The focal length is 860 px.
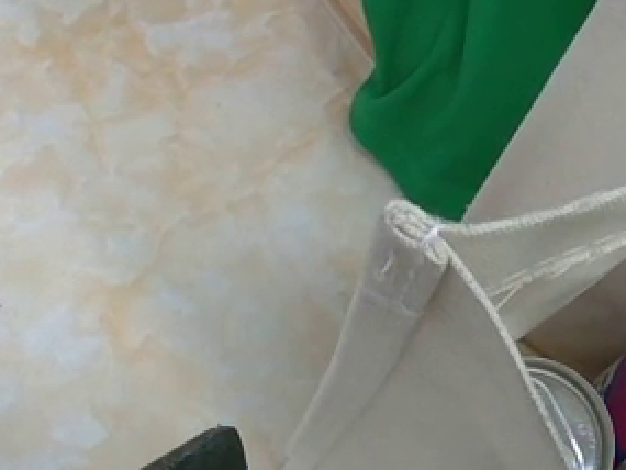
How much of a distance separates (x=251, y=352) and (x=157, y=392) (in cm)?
4.3

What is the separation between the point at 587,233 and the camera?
0.15 metres

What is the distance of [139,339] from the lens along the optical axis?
0.39 metres

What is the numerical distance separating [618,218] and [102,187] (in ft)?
1.01

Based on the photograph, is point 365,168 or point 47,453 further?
point 365,168

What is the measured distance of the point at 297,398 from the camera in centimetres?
37.8

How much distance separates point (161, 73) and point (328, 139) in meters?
0.09

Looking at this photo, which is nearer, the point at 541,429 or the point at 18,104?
the point at 541,429

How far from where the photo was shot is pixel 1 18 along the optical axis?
454 millimetres

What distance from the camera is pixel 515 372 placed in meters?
0.12

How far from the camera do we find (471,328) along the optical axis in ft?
0.42

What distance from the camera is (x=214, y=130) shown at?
0.43 meters

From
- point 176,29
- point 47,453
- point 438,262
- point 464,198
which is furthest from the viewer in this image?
point 176,29

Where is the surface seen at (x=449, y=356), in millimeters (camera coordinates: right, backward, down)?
(23, -141, 20)

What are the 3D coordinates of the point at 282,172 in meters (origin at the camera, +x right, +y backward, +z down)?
(-0.013, -0.428, -0.029)

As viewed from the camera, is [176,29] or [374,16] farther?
[176,29]

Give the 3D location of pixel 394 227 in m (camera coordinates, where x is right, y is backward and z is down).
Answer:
(0.012, -0.127, -0.001)

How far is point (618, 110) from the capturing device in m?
0.22

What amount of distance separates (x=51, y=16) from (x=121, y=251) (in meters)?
0.13

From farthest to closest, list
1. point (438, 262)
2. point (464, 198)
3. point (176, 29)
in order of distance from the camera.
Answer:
point (176, 29) → point (464, 198) → point (438, 262)

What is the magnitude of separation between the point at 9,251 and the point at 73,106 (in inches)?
3.05

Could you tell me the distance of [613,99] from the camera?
223mm

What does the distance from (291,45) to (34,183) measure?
142 millimetres
